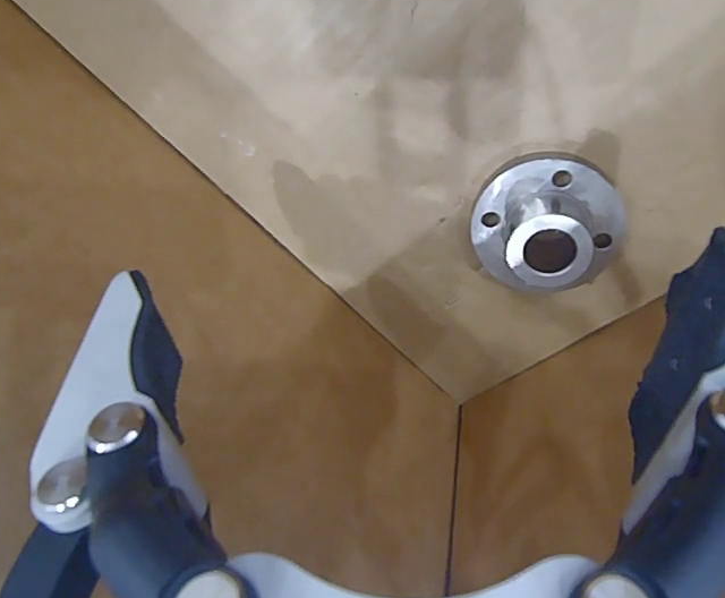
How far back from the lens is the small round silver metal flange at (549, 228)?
~0.174 metres
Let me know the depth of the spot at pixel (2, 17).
~0.187 metres
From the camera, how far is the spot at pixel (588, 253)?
~0.175 metres
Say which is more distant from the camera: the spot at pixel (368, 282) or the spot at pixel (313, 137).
the spot at pixel (368, 282)
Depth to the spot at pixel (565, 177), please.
~0.179 metres
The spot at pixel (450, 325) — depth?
~0.236 metres
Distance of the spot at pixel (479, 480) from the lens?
~0.223 metres
